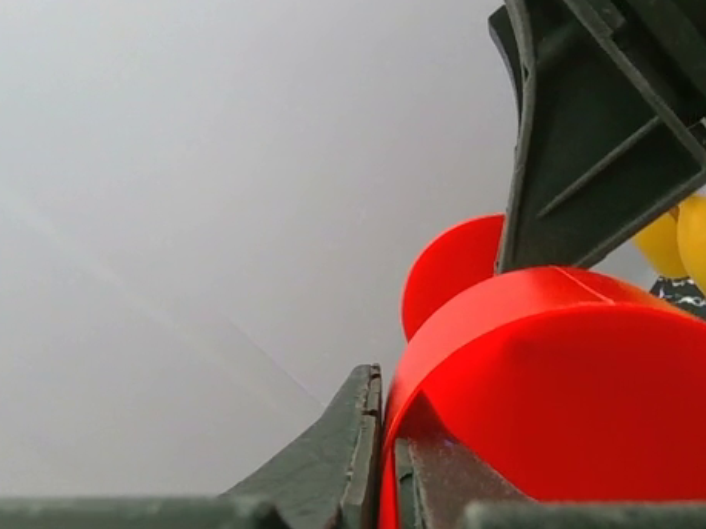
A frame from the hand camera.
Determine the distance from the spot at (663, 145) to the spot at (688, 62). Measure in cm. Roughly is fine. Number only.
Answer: 3
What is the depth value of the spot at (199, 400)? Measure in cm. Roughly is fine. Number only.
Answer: 73
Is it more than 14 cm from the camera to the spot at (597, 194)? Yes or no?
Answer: Yes
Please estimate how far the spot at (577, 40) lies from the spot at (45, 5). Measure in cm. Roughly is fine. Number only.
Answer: 61
